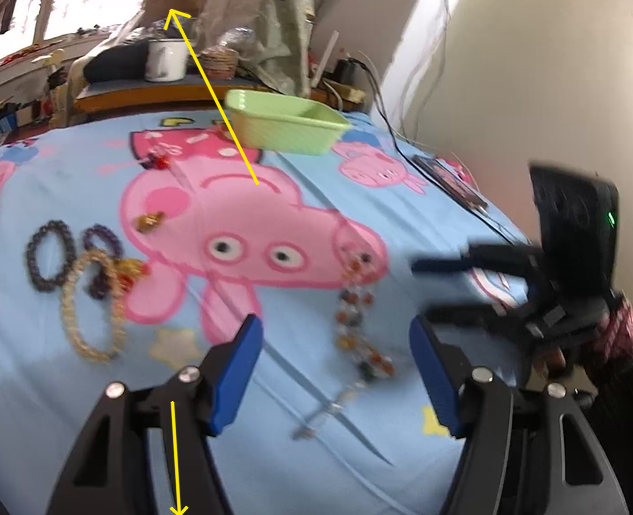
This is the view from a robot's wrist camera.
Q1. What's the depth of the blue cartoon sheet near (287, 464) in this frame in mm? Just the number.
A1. 104

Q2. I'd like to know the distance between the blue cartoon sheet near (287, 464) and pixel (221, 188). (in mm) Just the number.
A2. 229

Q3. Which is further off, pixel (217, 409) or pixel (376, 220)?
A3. pixel (376, 220)

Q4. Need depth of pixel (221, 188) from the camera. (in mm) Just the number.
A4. 244

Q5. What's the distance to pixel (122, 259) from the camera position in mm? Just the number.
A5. 156

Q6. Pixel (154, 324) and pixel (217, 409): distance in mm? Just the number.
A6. 93

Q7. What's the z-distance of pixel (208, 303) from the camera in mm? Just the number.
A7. 157

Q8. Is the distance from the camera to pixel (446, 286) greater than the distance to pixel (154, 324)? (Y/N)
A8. Y

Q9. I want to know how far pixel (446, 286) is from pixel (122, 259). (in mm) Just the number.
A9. 269

